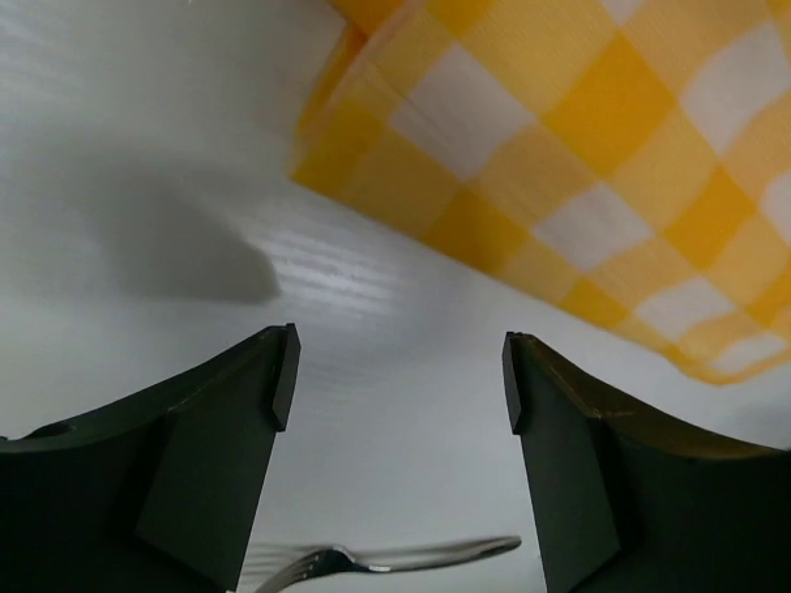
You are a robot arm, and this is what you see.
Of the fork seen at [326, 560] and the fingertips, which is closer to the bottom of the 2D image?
The fork seen at [326, 560]

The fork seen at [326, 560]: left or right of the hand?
Left

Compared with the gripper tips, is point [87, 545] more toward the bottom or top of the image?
Bottom

